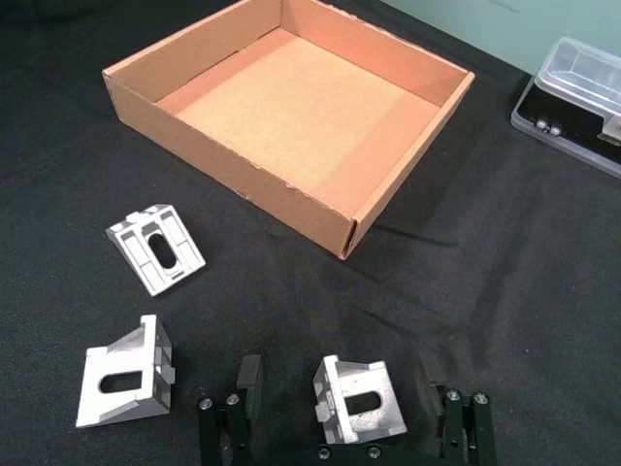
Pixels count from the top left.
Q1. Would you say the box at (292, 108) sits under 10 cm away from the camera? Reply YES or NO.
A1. NO

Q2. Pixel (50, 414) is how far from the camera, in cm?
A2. 17.6 cm

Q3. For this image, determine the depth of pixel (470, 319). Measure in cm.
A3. 23.4 cm

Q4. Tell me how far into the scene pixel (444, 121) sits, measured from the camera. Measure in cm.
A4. 32.2 cm

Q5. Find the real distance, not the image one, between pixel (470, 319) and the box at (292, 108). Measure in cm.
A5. 21.0 cm

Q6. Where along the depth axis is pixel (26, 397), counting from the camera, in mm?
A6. 179 mm

